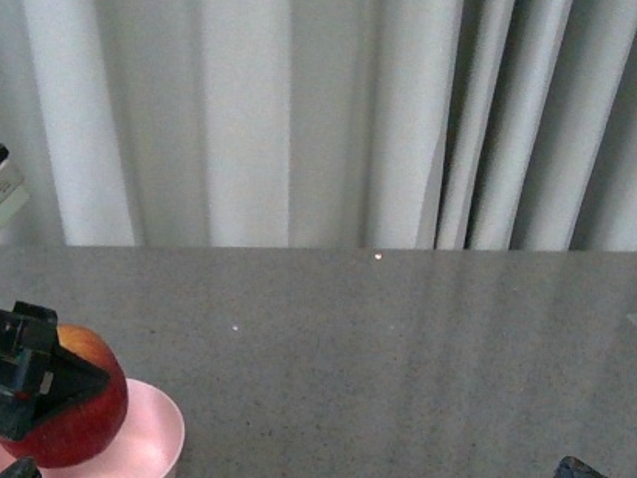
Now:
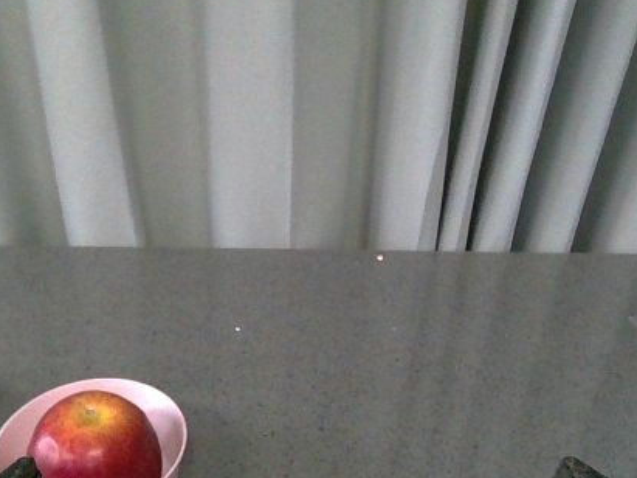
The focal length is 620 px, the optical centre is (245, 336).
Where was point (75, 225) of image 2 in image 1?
[72, 225]
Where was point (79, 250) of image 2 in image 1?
[77, 250]
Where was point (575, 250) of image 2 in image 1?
[574, 248]
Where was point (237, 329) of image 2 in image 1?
[235, 328]
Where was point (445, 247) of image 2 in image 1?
[443, 245]
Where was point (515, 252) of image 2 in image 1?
[513, 249]
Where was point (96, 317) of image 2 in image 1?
[94, 316]
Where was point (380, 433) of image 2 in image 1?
[378, 432]
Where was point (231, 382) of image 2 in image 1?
[229, 381]
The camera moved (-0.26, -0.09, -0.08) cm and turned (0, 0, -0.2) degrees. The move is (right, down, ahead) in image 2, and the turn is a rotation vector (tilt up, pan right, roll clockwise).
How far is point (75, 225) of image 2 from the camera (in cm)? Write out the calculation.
Match in image 1: (72, 225)
Lens distortion: small
Without the rotation = (72, 225) rotated by (0, 0, 0.2) degrees = (72, 224)
Disparity in x = 72 - 75 = -3 px, too small to triangulate
Estimated depth ~ 72.9 cm
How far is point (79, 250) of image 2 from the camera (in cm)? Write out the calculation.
Match in image 1: (77, 250)
Lens distortion: small
Without the rotation = (77, 250) rotated by (0, 0, 0.2) degrees = (77, 249)
Disparity in x = 77 - 79 = -2 px, too small to triangulate
Estimated depth ~ 73.1 cm
